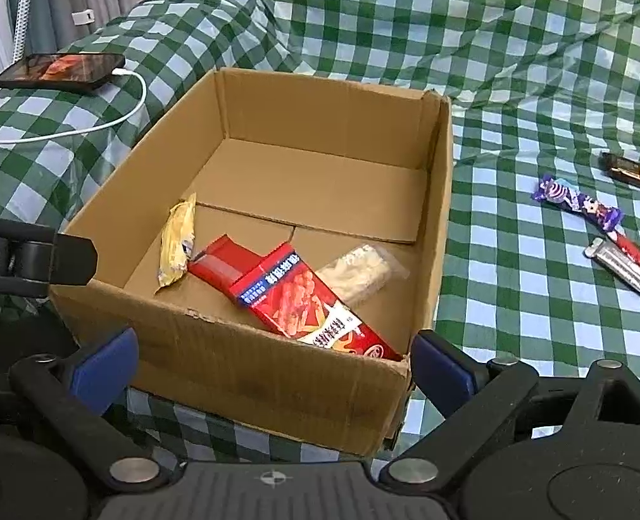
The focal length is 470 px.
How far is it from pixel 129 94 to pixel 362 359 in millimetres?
415

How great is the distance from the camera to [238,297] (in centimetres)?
36.4

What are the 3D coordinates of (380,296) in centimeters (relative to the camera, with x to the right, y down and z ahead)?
(5.5, 3.3, 42.7)

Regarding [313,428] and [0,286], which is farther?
[313,428]

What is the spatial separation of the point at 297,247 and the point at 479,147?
0.338 meters

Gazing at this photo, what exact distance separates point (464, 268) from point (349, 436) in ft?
0.765

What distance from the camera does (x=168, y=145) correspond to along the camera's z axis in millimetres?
473

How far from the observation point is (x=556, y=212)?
551 millimetres

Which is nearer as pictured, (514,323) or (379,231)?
(514,323)

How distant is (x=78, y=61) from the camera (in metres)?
0.474

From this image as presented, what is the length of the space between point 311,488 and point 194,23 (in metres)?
0.700

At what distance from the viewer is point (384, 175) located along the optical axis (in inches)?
21.95

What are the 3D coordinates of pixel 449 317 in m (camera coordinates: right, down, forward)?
(0.124, 0.056, 0.441)

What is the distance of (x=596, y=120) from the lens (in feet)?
2.225

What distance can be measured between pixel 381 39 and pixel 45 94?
0.560m

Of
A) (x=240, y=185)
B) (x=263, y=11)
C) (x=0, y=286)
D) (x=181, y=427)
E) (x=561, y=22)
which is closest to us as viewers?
(x=0, y=286)

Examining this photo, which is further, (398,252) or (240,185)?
(240,185)

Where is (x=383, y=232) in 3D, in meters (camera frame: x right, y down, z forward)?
(0.066, -0.028, 0.489)

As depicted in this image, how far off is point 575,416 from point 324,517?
4.9cm

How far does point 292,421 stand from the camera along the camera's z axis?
0.348 meters

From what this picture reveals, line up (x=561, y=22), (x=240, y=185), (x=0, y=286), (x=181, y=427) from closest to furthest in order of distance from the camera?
(x=0, y=286) < (x=181, y=427) < (x=240, y=185) < (x=561, y=22)

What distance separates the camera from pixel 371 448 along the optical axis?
1.139ft

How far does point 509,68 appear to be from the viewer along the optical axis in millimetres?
701
